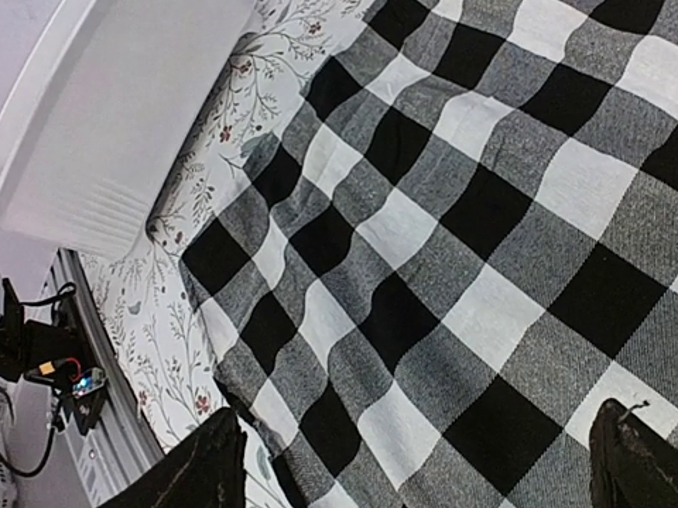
Is the cloth near (x=564, y=192) within a radius of 70 mm around the gripper fingertips?
A: No
B: Yes
A

